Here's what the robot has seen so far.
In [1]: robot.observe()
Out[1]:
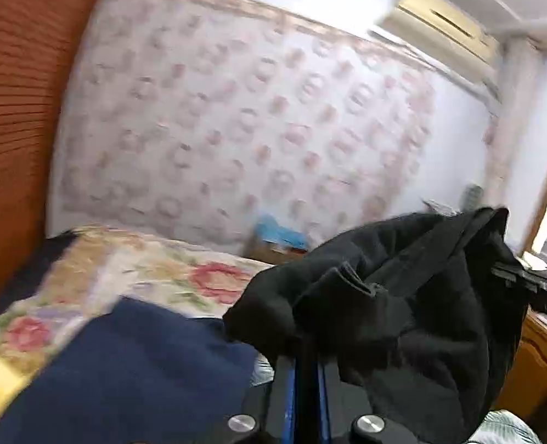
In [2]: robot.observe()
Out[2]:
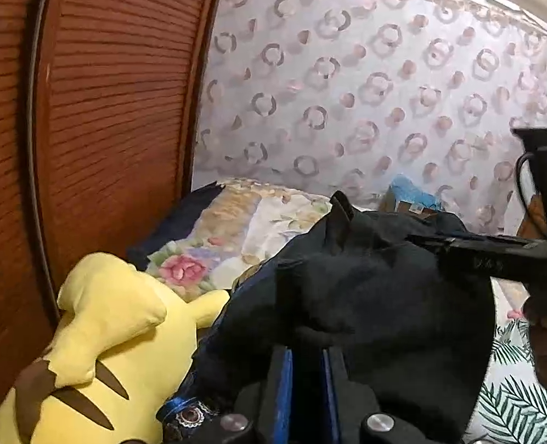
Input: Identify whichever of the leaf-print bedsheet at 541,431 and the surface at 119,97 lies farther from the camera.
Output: The surface at 119,97.
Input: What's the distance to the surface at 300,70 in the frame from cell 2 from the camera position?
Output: 5.9ft.
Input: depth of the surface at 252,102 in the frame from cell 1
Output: 6.0ft.
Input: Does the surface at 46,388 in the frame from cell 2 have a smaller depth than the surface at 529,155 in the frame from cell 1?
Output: Yep.
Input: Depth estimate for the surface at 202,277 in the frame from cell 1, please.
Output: 3.8ft.
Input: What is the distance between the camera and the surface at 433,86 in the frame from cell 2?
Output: 5.6ft.
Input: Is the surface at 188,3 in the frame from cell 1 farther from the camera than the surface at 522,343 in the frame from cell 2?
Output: Yep.
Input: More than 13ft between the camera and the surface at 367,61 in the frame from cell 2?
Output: Nope.
